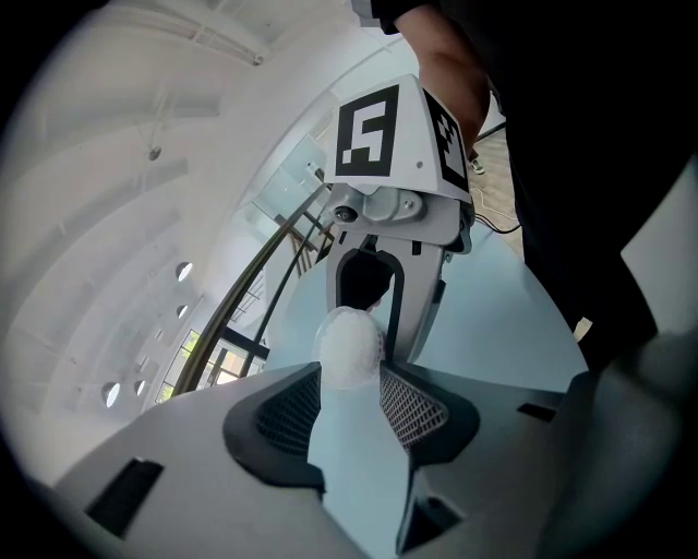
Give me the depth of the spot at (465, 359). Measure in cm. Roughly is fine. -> 19
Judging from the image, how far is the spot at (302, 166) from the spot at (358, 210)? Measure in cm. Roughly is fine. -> 524
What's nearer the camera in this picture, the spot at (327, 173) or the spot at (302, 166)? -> spot at (327, 173)
